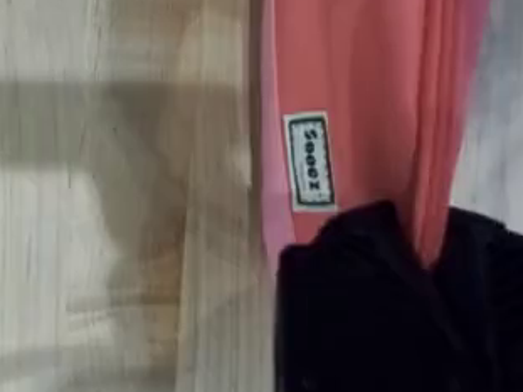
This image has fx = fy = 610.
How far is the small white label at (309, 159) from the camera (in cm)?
20.3
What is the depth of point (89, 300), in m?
0.247
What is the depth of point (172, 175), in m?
0.255
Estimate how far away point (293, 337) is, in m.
0.136
